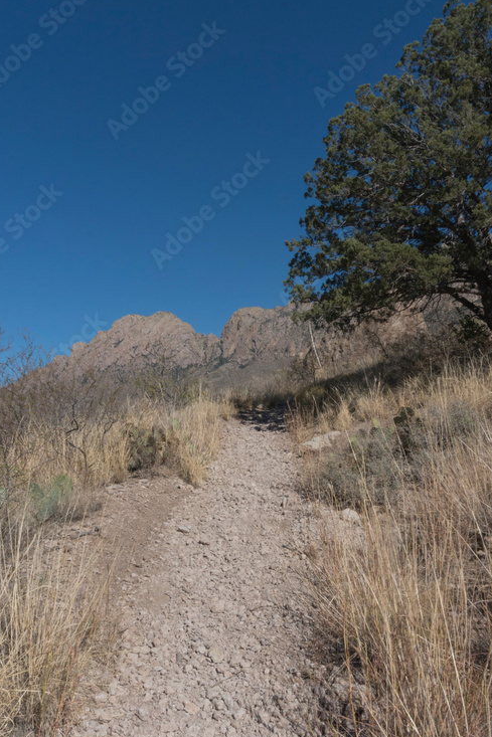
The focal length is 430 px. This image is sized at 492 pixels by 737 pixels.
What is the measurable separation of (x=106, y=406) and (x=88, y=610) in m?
3.84

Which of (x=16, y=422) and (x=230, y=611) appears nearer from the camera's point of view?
(x=230, y=611)

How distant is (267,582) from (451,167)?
747 cm

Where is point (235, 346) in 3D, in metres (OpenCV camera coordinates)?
(-1.11, -2.26, 50.82)

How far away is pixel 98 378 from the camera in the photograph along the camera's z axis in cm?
639

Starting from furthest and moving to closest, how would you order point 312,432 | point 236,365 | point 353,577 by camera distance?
point 236,365
point 312,432
point 353,577

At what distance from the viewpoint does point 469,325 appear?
899cm

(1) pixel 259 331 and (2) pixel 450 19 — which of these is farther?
(1) pixel 259 331

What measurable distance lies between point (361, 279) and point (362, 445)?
12.9ft

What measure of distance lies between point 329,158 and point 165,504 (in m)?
7.30

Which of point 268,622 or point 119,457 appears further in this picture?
point 119,457

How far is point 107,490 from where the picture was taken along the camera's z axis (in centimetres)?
461

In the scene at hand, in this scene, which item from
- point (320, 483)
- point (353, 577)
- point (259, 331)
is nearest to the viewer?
point (353, 577)

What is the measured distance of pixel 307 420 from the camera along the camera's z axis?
8330 millimetres

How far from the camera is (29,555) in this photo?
9.26ft

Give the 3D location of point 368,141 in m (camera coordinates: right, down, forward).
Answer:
(2.19, -3.96, 8.11)

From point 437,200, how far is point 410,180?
1289 mm

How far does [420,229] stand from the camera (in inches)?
341

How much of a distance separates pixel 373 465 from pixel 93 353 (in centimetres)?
2960

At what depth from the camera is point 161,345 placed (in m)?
11.2

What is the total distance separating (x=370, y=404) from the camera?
709cm

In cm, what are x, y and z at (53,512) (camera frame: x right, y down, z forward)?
(-165, 125, 368)

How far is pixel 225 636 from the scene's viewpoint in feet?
8.08
